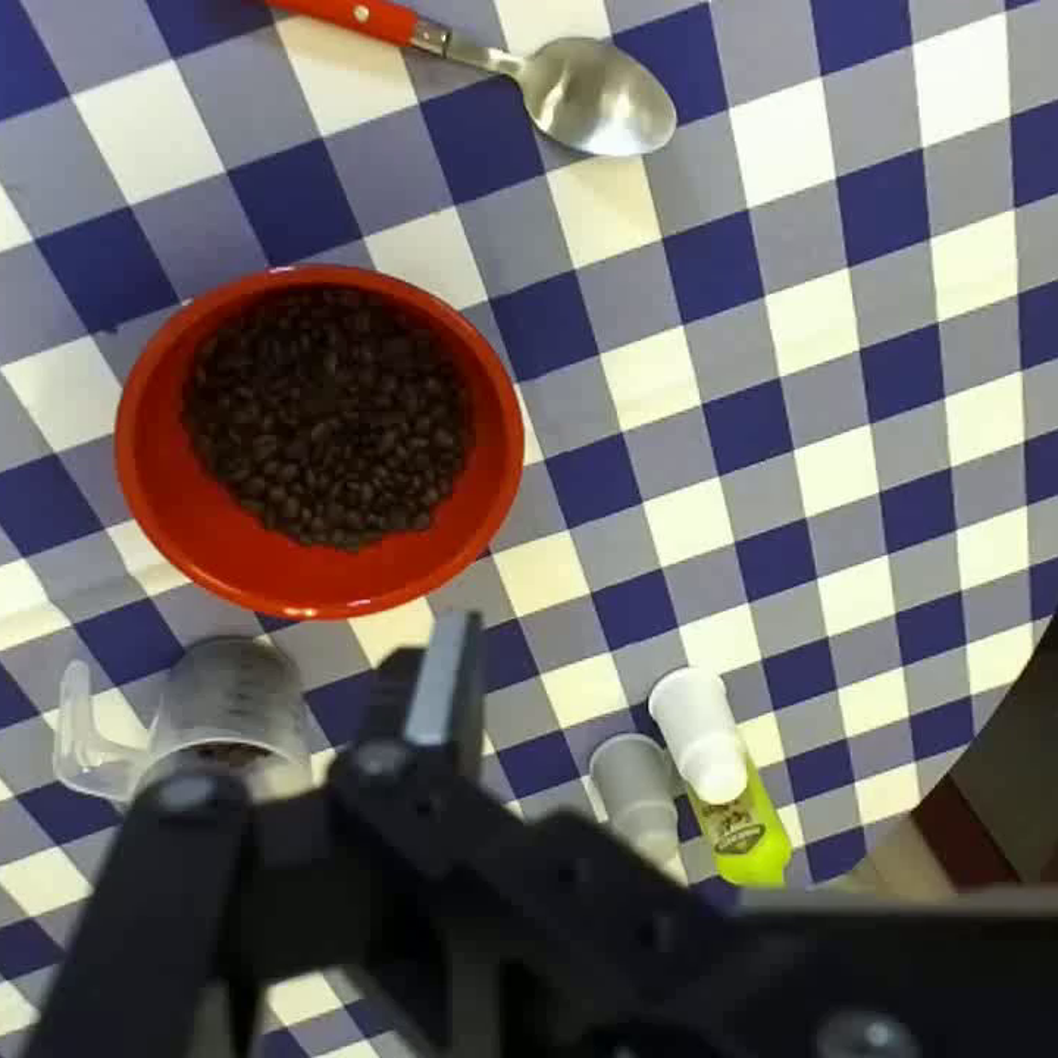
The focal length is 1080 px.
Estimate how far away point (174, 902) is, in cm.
9.0
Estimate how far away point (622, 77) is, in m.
0.42
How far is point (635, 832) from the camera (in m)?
0.58
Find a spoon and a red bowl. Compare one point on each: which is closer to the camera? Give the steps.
Spoon: pixel (600, 105), depth ~ 42.9 cm
Red bowl: pixel (285, 578), depth ~ 48.1 cm
Comparison: 42.9 < 48.1
Closer to the camera: spoon
